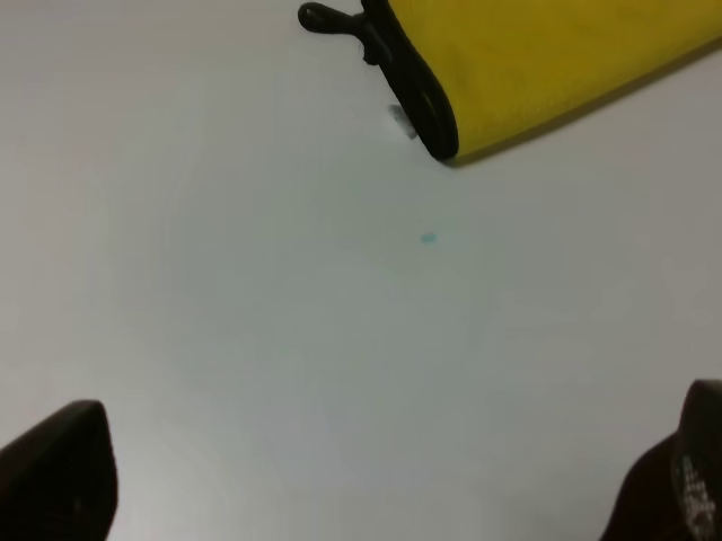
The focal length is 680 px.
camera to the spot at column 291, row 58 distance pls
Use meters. 0.462 meters.
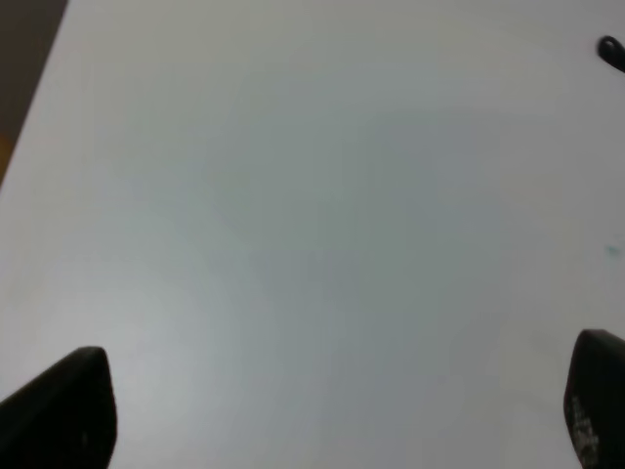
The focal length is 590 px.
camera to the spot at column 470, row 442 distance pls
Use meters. 0.332 meters.
